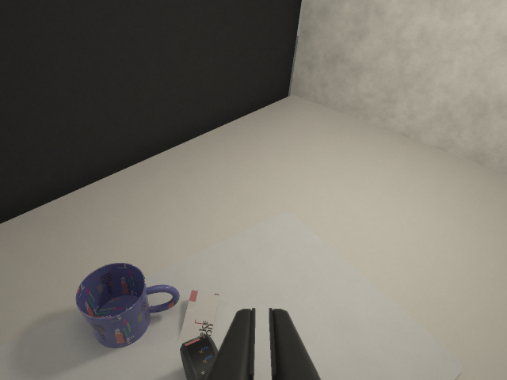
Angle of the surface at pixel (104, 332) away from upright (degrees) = 3 degrees
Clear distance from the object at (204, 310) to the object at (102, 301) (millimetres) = 19mm
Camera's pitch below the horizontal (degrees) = 38 degrees
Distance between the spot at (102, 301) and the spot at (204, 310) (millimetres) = 146mm
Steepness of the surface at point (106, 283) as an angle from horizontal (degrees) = 88 degrees
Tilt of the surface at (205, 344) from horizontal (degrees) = 23 degrees
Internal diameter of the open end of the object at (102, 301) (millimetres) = 79mm
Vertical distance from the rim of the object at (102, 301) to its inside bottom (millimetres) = 70mm
